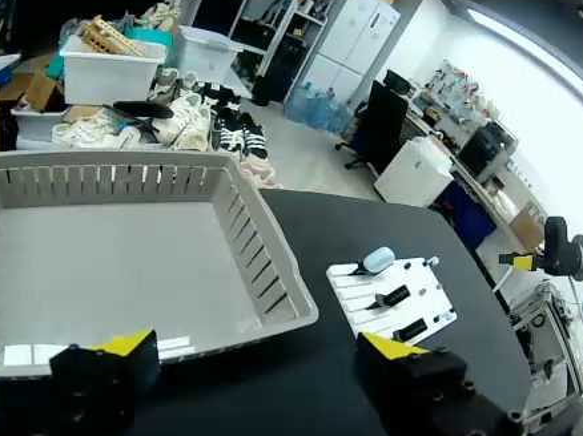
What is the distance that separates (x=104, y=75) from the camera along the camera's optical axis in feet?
2.430

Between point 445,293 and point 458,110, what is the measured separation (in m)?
3.341

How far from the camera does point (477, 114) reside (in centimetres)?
269.7

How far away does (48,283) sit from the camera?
20.2 centimetres

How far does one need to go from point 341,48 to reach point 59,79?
9.765 ft

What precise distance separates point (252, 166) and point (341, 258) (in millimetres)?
498

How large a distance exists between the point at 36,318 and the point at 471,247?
3.383 meters

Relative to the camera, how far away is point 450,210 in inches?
106.72

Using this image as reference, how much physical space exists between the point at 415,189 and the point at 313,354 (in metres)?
2.326

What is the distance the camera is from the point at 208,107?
104.7cm

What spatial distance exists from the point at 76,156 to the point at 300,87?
3.003 m

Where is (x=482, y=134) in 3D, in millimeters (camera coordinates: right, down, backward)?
(1958, -853, -2281)

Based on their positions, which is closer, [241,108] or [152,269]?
[152,269]

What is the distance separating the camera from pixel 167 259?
0.978 feet

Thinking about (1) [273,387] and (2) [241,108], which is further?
(2) [241,108]

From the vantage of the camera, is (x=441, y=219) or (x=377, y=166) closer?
(x=441, y=219)

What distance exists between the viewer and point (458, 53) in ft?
9.290

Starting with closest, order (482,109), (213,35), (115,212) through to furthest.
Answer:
(115,212)
(213,35)
(482,109)

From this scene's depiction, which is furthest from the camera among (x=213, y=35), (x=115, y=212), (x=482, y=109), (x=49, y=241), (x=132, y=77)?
(x=482, y=109)

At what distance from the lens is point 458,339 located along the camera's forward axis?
0.455 m

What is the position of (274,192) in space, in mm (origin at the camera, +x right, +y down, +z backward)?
(-29, -46, -496)

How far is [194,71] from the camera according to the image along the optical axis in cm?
118.1

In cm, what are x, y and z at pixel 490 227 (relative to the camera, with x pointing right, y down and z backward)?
(212.9, 7.6, -244.1)
